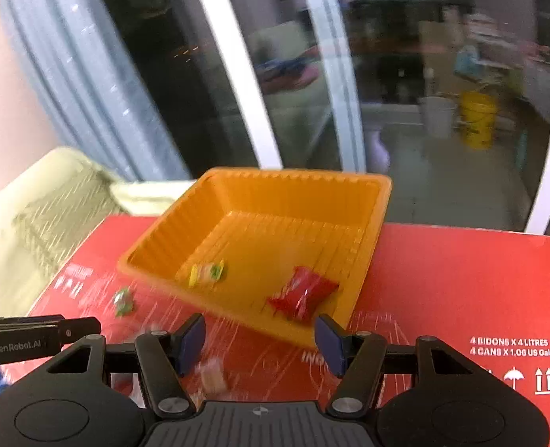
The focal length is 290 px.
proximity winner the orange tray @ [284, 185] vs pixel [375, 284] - pixel [375, 284]
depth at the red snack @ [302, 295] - 0.268 m
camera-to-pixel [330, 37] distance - 0.771 m
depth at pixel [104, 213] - 1.029 m
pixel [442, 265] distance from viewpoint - 0.284 m
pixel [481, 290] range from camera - 0.245 m
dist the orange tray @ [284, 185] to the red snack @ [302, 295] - 0.163 m
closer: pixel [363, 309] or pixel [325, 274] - pixel [363, 309]
